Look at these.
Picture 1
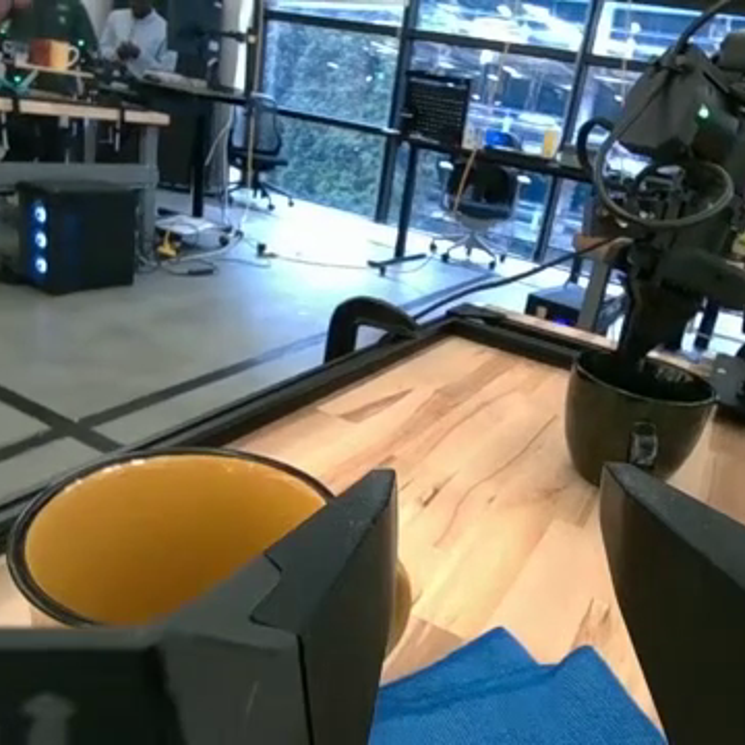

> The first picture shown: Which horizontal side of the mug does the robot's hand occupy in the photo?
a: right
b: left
a
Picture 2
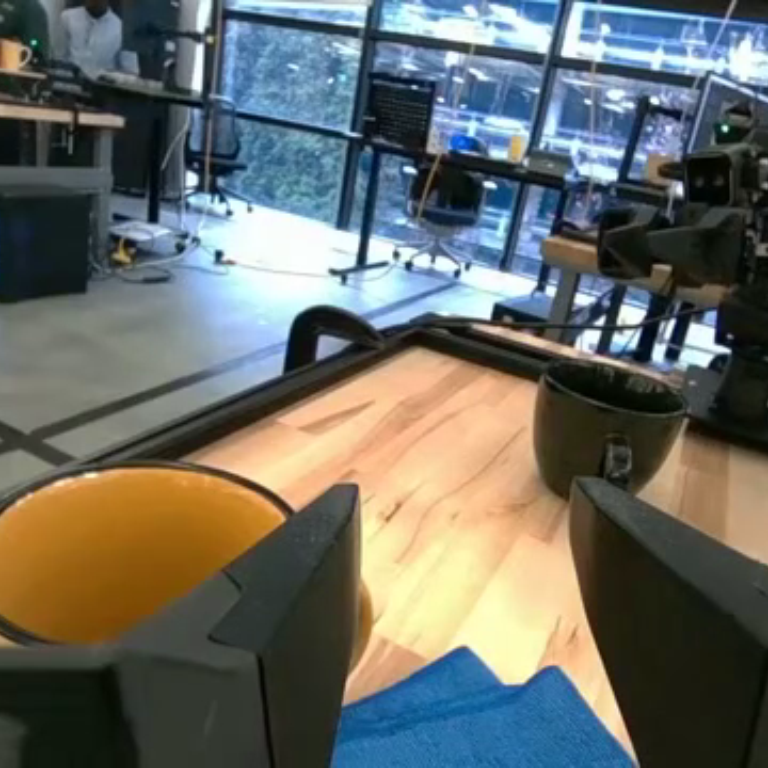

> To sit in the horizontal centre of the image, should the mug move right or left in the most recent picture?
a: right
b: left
b
